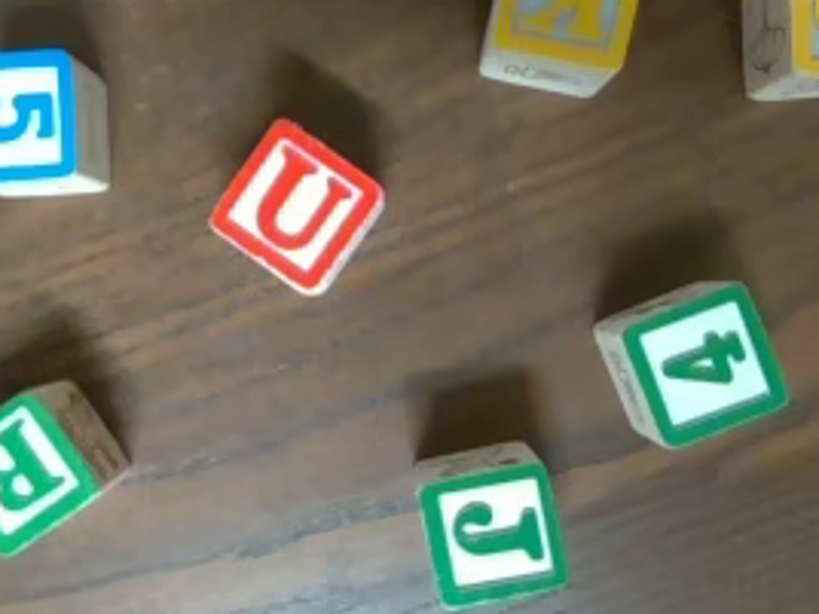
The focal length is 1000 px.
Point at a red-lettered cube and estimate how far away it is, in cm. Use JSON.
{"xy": [297, 212], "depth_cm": 22.8}
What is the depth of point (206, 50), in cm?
25.7
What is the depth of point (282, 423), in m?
0.261
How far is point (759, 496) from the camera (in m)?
0.254
